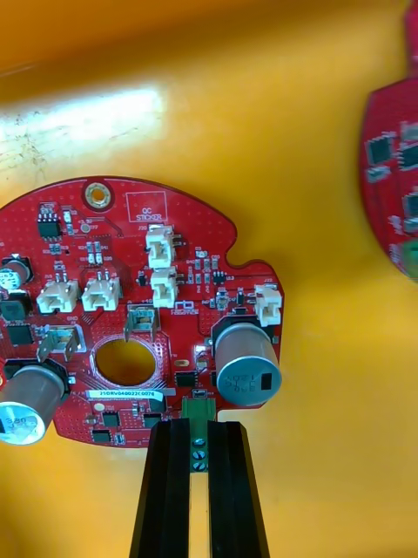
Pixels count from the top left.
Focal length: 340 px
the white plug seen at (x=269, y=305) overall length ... 11 mm
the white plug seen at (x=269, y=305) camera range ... 97 mm
